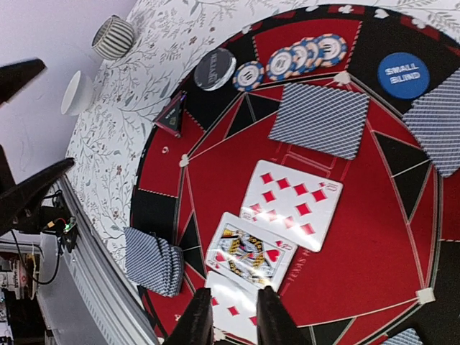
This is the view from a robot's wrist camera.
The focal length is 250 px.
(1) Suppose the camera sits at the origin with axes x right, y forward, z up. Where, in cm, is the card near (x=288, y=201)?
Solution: (5.0, 21.0, -2.7)
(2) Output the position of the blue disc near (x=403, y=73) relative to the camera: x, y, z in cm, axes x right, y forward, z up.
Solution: (15.1, 16.6, 8.5)
